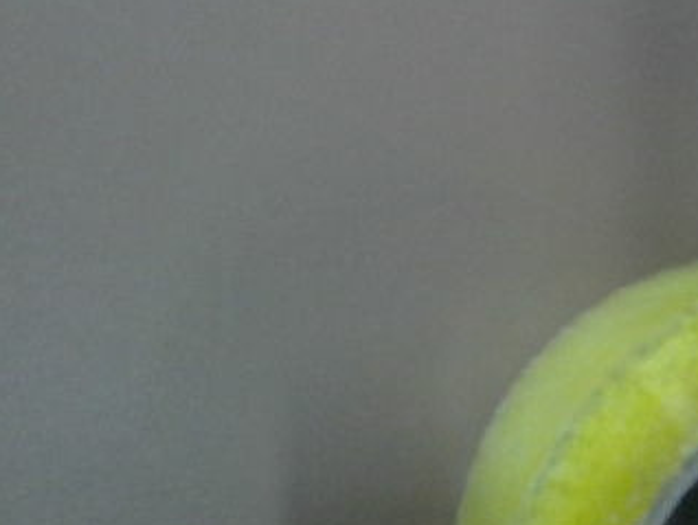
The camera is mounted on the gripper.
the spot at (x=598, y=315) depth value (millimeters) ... 163
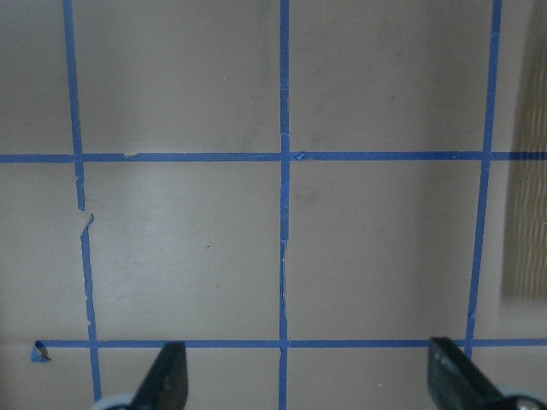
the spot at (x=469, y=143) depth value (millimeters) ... 468
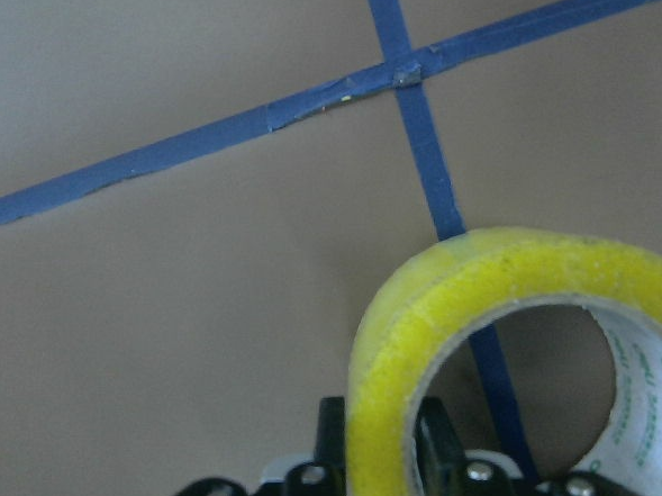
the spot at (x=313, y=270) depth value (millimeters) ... 186
